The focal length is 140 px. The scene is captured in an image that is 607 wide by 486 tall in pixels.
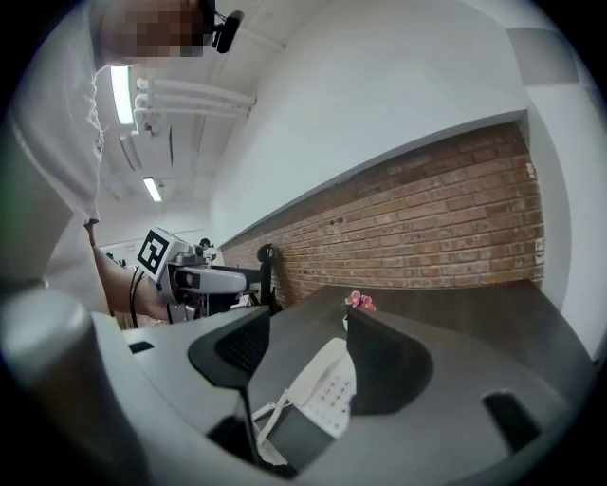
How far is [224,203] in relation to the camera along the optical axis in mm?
2436

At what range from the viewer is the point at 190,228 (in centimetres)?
364.9

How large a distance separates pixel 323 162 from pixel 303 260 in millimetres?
802

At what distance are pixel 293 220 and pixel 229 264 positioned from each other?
296.2 centimetres

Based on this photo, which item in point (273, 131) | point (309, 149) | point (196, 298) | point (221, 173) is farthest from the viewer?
point (221, 173)

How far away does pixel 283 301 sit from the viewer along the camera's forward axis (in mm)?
1656

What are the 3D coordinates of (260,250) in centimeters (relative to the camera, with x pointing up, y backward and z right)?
(-9.0, -127.9, -43.7)

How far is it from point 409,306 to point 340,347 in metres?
0.392

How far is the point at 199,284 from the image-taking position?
6.03 inches

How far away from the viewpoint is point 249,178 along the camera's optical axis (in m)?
1.470

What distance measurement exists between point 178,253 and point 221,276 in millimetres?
89

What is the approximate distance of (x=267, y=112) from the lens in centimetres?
105.9

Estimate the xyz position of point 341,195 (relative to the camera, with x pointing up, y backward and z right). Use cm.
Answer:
(28.4, -86.3, 21.3)

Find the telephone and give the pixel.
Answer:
(326, 383)

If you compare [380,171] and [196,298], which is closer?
[196,298]

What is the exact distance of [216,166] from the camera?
2.699 meters

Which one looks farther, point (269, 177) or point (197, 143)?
point (197, 143)

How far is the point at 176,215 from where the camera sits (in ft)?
11.410
